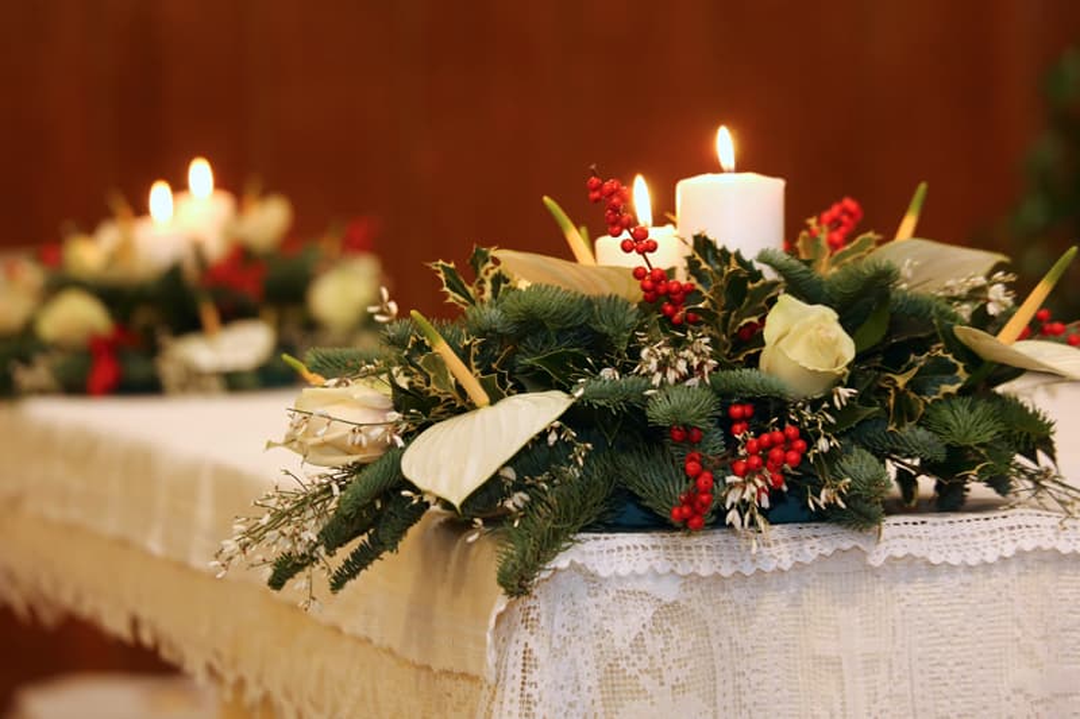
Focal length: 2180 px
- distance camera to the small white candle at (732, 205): 144.6 centimeters.
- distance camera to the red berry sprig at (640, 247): 134.8 centimeters.
